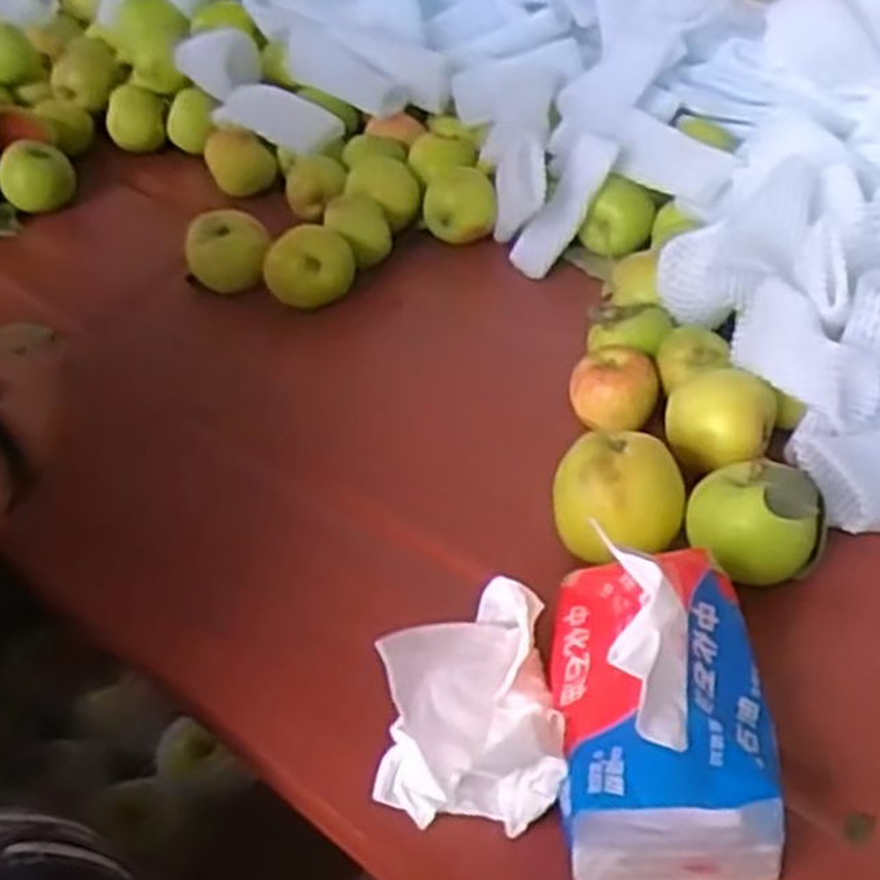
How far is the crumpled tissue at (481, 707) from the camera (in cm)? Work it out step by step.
Opposite edges: (511, 578), (511, 838)
Physical span ≈ 12.0 cm
Span in pixels = 838 - 578 = 260 px
Focal length ≈ 1060 px
Depth = focal length * physical span / span in pixels = 1060 * 12.0 / 260 = 48.9 cm
